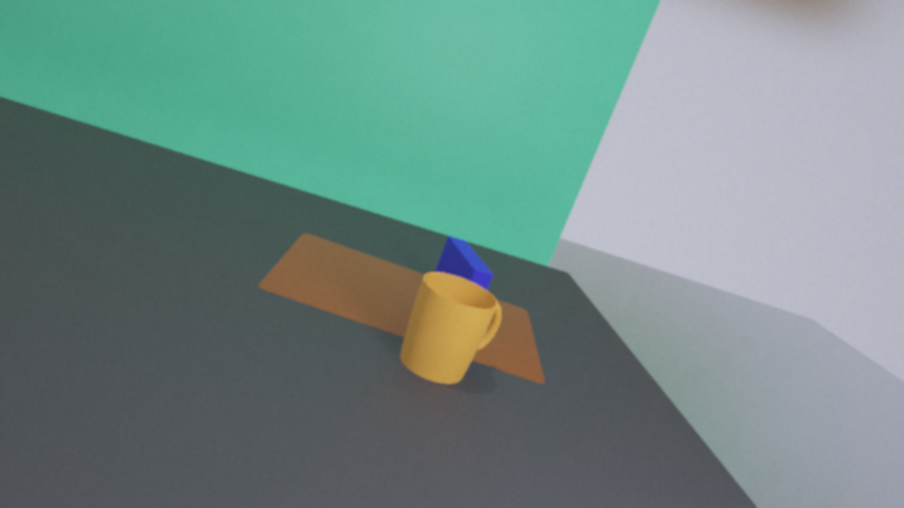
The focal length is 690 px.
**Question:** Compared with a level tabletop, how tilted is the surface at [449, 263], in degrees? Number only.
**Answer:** 90

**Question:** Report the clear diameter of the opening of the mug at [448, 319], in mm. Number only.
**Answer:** 79

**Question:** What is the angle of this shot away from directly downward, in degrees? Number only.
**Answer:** 74

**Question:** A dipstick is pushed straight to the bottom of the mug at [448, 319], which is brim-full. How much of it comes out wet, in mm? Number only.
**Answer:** 86

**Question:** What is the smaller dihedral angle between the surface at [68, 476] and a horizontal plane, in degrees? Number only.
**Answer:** 0

